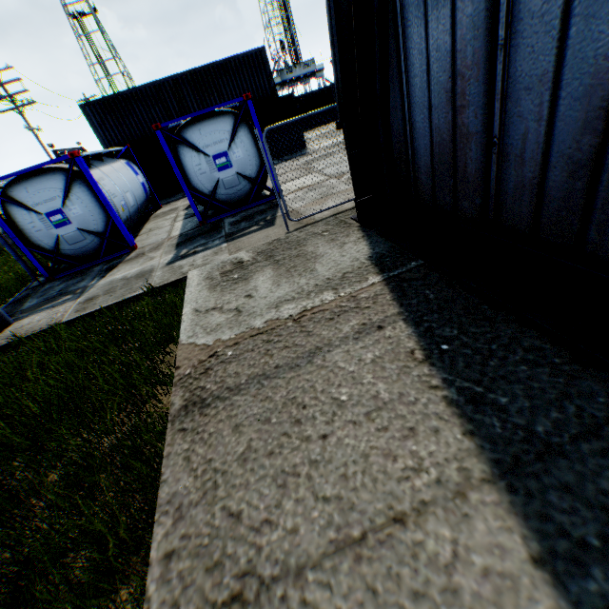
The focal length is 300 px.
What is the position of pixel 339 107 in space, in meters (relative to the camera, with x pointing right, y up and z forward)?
(0.48, 2.71, 4.18)

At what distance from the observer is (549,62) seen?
1.95m

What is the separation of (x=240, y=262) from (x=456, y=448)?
425cm

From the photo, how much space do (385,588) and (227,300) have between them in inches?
135

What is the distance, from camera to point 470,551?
1433 mm

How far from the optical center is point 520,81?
216 cm

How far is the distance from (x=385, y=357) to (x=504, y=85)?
226cm

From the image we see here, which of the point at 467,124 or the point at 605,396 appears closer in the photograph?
the point at 605,396

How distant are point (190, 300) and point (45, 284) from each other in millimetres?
8319

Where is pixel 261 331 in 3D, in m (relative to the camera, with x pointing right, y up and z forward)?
(-0.48, -0.30, 3.36)

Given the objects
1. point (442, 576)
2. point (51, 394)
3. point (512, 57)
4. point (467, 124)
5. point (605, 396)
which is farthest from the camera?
point (51, 394)

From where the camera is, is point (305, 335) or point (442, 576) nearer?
point (442, 576)

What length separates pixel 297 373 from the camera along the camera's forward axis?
269 cm

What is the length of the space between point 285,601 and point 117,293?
7.27 metres

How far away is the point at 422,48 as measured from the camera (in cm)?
289

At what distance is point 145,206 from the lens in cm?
1394

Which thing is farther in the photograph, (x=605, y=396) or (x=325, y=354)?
(x=325, y=354)

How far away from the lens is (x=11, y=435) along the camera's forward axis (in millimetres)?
3402

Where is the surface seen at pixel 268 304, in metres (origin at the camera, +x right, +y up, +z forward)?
(-0.44, -0.01, 3.79)

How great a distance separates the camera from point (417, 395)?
218 cm

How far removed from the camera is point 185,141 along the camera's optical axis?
29.8 feet

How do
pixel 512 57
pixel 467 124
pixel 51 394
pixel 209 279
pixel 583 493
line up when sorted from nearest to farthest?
pixel 583 493, pixel 512 57, pixel 467 124, pixel 51 394, pixel 209 279

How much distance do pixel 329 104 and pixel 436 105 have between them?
33.4 metres
